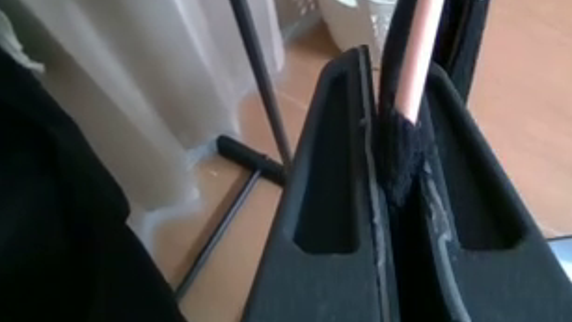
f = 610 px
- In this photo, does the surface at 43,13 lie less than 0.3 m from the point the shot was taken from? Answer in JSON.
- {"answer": false}
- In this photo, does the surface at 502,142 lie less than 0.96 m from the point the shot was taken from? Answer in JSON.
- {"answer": false}
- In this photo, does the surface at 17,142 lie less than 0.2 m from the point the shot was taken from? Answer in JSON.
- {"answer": false}
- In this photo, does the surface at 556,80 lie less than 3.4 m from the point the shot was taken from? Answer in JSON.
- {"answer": true}
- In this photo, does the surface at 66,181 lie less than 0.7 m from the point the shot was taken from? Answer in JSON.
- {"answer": true}
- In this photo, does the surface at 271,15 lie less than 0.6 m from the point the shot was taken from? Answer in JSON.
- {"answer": false}
